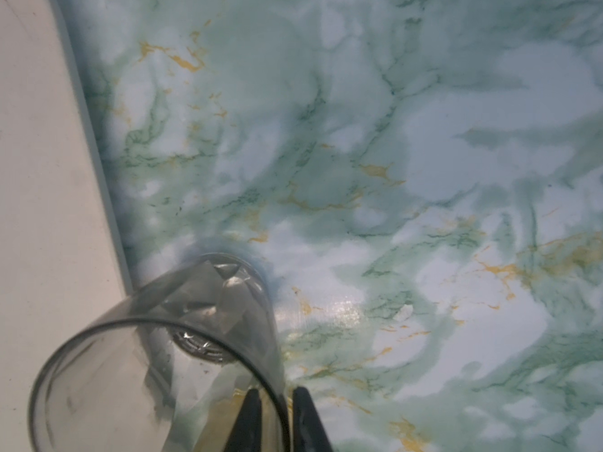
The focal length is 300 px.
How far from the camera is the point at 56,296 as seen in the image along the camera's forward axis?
0.146 metres

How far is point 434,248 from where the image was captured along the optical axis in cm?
15.4

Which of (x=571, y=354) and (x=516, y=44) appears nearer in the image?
(x=516, y=44)

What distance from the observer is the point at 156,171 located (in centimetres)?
13.8

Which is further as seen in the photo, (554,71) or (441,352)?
(441,352)

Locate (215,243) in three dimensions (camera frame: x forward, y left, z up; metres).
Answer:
(0.148, 0.043, -0.008)

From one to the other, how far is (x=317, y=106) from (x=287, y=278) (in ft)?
0.255

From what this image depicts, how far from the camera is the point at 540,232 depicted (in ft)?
0.510

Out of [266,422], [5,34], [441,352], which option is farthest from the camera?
[441,352]

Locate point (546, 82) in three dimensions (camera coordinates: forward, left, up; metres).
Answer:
(0.140, -0.103, 0.057)

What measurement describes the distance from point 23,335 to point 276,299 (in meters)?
0.139

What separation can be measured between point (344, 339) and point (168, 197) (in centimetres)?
11.3

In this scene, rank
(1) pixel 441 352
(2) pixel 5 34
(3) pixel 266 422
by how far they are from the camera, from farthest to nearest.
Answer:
(1) pixel 441 352 → (2) pixel 5 34 → (3) pixel 266 422

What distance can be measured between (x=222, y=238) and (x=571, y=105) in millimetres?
164

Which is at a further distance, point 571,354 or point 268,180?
point 571,354

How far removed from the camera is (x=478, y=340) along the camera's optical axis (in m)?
0.167

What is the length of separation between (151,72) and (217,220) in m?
0.068

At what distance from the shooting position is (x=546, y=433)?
0.599 feet

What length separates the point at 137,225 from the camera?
0.469 feet

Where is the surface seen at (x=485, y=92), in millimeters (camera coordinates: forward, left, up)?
(140, -78, 54)

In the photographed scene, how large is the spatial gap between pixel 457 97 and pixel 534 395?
0.156m

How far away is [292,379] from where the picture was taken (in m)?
0.167

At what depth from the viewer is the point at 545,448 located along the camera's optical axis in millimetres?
185
